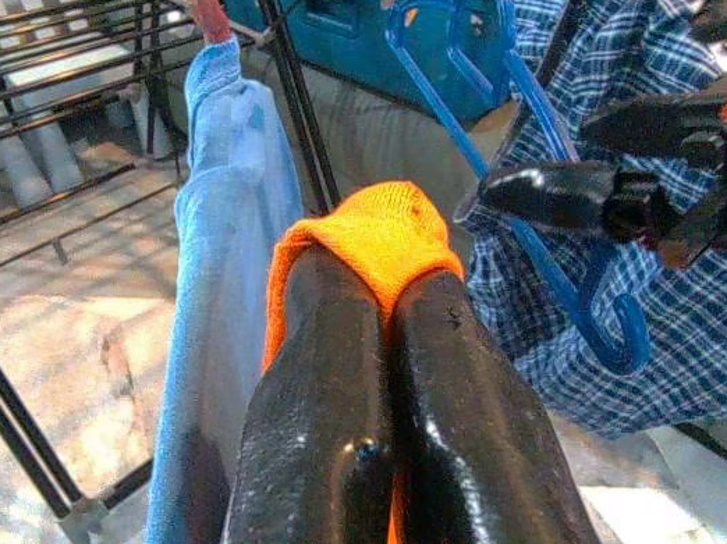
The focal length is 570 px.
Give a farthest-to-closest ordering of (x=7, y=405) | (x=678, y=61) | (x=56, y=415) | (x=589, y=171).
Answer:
(x=56, y=415)
(x=7, y=405)
(x=678, y=61)
(x=589, y=171)

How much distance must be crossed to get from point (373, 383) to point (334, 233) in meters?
0.028

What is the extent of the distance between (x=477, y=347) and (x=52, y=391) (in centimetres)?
103.9

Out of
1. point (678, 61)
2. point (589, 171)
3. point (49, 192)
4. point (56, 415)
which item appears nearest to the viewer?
point (589, 171)

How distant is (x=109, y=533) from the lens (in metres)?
0.778

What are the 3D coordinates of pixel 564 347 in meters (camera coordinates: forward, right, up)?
(0.580, 0.201, -0.075)

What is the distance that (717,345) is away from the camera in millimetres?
476

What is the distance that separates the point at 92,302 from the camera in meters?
1.089

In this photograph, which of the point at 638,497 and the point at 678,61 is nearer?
the point at 678,61

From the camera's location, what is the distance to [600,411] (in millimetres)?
568

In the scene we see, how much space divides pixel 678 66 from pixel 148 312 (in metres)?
0.962

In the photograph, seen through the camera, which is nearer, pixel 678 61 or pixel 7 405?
pixel 678 61

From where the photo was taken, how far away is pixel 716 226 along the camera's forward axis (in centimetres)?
22.3

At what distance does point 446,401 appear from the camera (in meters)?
0.062

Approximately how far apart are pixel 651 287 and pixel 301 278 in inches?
19.51

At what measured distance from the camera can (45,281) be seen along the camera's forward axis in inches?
44.13

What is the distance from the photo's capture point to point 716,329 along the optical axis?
1.554ft

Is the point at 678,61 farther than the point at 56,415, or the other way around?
the point at 56,415

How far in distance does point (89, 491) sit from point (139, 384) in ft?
0.630

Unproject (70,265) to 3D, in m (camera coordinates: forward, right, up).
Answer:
(1.161, -0.618, 0.015)

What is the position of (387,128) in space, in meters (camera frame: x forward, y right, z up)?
(0.896, 0.038, 0.229)

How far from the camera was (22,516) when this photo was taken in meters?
0.782

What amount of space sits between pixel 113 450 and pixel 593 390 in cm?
70.5
